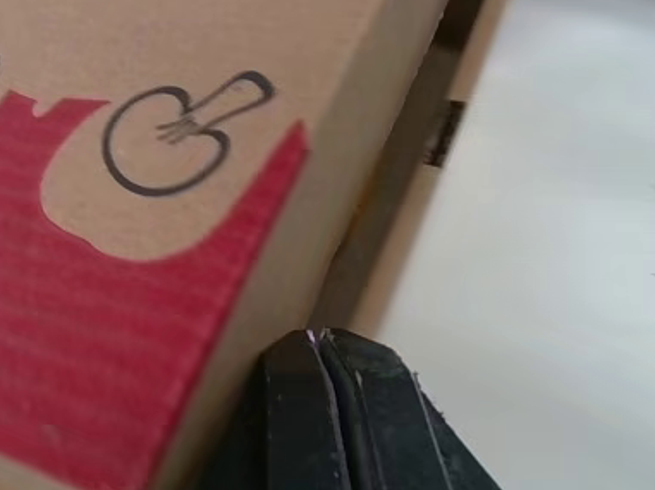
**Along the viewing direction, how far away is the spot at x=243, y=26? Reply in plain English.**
The depth is 9.8 cm.

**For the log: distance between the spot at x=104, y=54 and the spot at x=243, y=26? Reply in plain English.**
I'd say 2.2 cm.

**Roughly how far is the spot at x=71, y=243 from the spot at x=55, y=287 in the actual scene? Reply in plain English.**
I get 0.6 cm.

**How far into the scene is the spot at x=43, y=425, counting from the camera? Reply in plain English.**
Close to 6.6 cm.

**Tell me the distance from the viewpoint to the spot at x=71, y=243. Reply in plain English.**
It's about 8.0 cm away.

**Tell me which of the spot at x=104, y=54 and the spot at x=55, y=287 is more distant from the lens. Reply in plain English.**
I think the spot at x=104, y=54.

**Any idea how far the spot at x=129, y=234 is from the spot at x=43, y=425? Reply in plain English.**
About 2.4 cm.

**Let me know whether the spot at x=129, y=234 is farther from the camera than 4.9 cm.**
Yes

